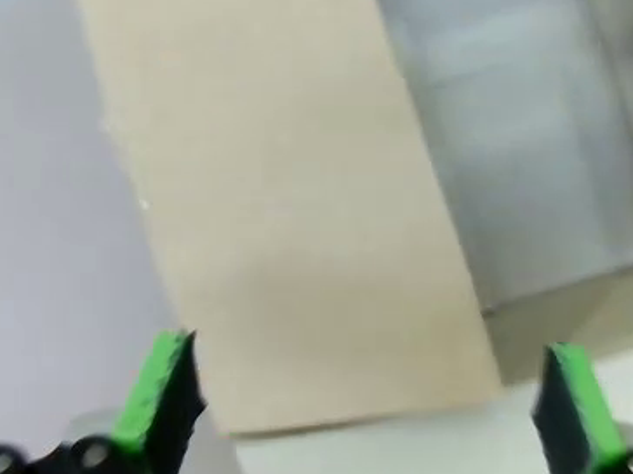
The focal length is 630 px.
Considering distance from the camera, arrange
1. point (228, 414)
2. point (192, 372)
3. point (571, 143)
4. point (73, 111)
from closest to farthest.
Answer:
point (192, 372), point (228, 414), point (571, 143), point (73, 111)

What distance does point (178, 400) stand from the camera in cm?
13.7

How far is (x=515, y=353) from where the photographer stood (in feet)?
0.856

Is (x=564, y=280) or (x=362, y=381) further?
(x=564, y=280)

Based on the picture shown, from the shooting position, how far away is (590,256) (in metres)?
0.315

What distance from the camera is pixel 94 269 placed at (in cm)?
38.4

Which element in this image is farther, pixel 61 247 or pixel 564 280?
pixel 61 247

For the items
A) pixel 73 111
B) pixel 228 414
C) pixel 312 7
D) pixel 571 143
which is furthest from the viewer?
pixel 73 111

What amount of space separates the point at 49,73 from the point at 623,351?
357 millimetres

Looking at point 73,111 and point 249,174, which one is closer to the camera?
point 249,174

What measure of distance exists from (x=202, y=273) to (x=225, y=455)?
7.25 inches

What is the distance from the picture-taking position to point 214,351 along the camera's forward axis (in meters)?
0.257

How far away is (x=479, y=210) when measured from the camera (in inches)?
12.79

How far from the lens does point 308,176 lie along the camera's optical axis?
233mm

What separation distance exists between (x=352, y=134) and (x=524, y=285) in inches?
6.14

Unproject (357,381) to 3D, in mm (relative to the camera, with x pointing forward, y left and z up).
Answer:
(242, -16, -56)

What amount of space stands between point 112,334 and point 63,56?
18.0 cm

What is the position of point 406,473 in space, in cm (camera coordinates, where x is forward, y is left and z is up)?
(25.0, -3.7, -9.9)

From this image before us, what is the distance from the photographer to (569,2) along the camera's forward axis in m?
0.298

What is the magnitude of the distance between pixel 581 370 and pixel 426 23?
234mm

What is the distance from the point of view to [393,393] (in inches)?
9.32

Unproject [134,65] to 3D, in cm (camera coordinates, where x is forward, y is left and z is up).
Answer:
(24.3, 7.4, 6.9)

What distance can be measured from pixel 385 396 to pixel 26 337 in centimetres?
28.3
